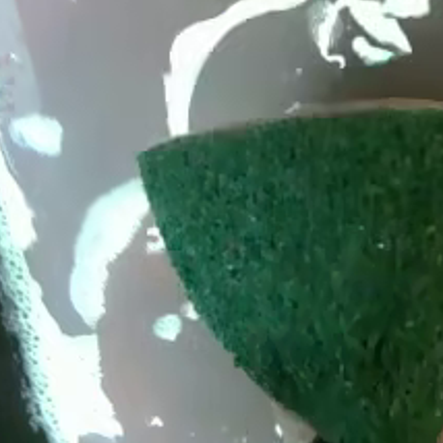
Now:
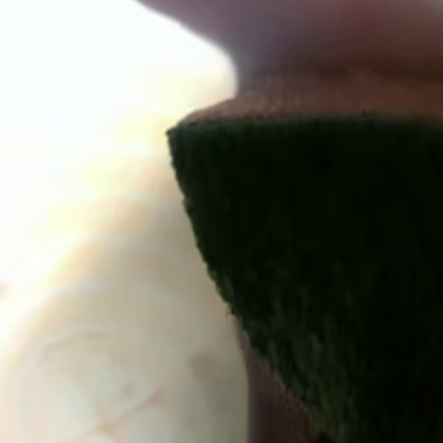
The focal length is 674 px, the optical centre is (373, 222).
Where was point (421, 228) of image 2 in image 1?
moved
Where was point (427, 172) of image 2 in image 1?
moved
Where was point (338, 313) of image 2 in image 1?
moved
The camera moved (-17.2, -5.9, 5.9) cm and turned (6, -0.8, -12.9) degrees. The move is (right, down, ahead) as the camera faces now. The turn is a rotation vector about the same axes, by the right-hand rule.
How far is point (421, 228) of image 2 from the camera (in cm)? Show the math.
Same point in image 1: it moved, so can't triangulate
Depth by eye ≈ 7.9 cm
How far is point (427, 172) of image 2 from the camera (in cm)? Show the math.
Same point in image 1: it moved, so can't triangulate
Depth by eye ≈ 7.9 cm
